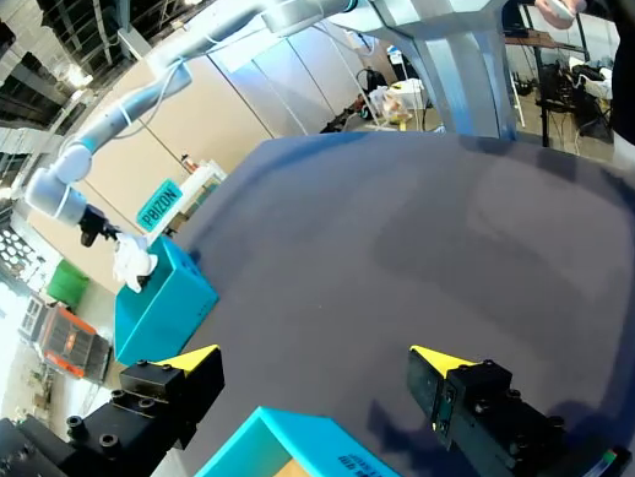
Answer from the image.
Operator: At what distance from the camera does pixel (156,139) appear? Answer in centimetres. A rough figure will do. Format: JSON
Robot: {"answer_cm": 188}
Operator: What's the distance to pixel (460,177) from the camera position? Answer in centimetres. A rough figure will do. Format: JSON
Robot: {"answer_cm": 45}
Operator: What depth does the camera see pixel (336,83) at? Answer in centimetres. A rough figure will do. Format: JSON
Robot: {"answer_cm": 260}
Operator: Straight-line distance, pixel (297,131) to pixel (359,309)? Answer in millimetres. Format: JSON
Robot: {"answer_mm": 2478}
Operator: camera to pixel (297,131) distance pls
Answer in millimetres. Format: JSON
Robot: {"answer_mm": 2531}
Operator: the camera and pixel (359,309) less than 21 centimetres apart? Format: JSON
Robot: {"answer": false}
